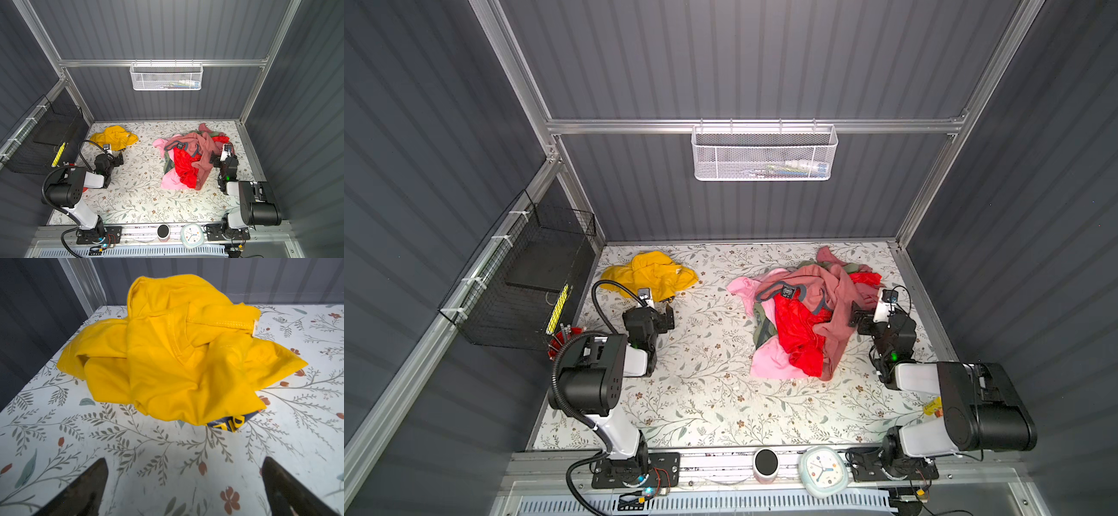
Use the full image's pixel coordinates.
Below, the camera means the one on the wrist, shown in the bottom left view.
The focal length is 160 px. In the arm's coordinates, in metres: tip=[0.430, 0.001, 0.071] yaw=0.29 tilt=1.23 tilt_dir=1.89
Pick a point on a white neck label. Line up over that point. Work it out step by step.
White neck label: at (255, 326)
Going straight down, the gripper lands at: (187, 488)
Error right in the image ≈ 0.084 m
Error up in the image ≈ 0.130 m
Image right, in the arm's axes = (cos(yaw), sin(yaw)) = (cos(0.29), sin(0.29)) = (0.958, 0.286)
Image up, in the arm's axes = (-sin(yaw), cos(yaw)) = (-0.286, 0.958)
Move = error right × image right + error up × image up = 0.084 × (0.958, 0.286) + 0.130 × (-0.286, 0.958) = (0.043, 0.149) m
New position = tip + move = (0.430, 0.001) + (0.043, 0.149) = (0.473, 0.150) m
Distance to move = √(0.043² + 0.149²) = 0.155 m
Already lined up (within 0.02 m)? 0.155 ≥ 0.02, so no
